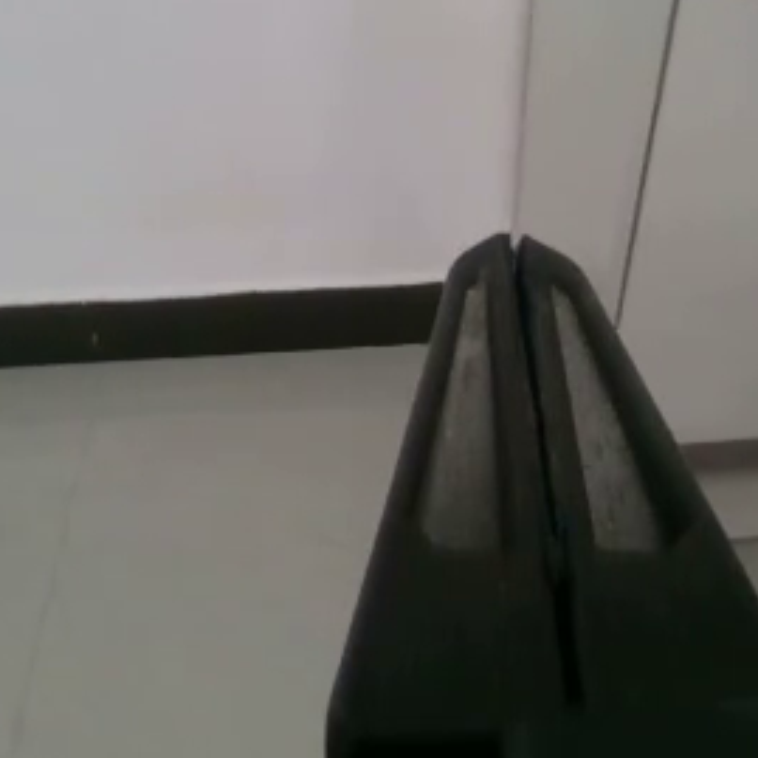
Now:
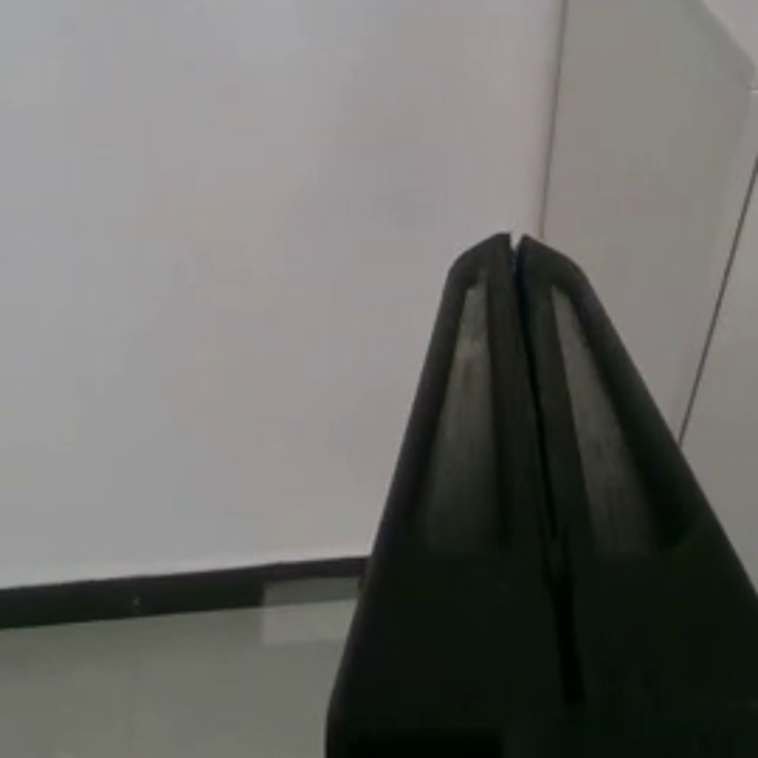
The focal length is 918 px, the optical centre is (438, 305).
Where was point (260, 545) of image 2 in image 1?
[232, 268]
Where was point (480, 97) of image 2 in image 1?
out of view
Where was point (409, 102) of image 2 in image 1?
out of view
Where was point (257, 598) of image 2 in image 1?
[230, 341]
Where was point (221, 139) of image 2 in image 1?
out of view
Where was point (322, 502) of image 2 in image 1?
[299, 209]
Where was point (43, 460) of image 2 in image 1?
out of view
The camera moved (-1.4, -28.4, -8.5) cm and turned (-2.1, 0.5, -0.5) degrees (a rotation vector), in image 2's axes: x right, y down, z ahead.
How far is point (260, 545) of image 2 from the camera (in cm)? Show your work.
Same point in image 1: (232, 268)
Lens distortion: small
Corrected for the turn = (232, 268) rotated by (2.1, -0.5, 0.5) degrees = (224, 232)
Shift in y = 232 - 545 = -313 px
Pixels from centre = 232 - 305 = -73 px
Depth = (focal length × move down - pixels from centre × move ahead) / shift = (918 × (-28.4) - (-73) × (-8.5)) / (-313) = (-26071.2 - 620.5) / (-313) = -26691.7 / (-313) = 85.3 cm
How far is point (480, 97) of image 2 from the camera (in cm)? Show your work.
Same point in image 1: out of view, so can't triangulate
Depth ≈ 58.5 cm
